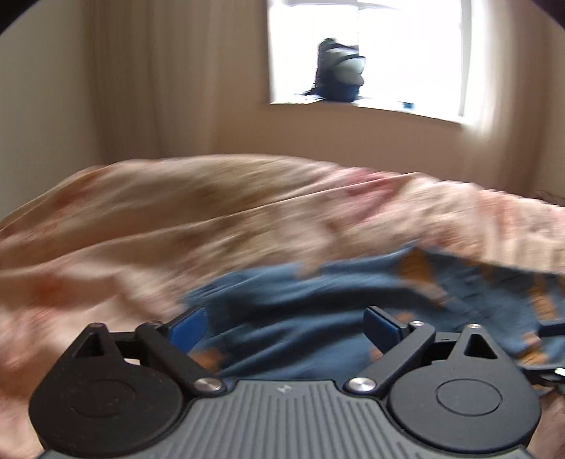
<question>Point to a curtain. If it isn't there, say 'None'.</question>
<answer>152,78</answer>
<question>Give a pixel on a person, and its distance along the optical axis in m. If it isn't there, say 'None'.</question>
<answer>None</answer>
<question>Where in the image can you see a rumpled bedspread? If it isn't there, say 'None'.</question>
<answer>177,219</answer>
